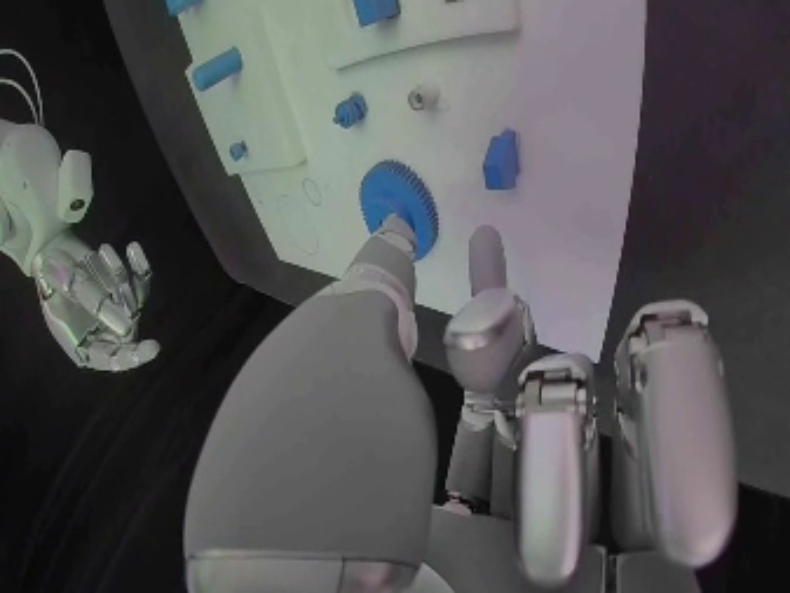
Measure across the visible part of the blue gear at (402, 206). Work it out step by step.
Real span ≈ 5.8 cm
Edges: (361, 182), (437, 227)
Span in the image = √((437 − 361)² + (227 − 182)²) = 88 px
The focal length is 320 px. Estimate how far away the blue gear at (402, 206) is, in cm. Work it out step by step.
Depth = focal length × real span / span in the image = 320 × 5.8 / 88 = 21.1 cm
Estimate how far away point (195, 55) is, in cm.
21.2
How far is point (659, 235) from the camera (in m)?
0.142
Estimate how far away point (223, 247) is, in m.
0.474
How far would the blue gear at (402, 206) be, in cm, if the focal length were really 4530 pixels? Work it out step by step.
Depth = focal length × real span / span in the image = 4530 × 5.8 / 88 = 298.6 cm
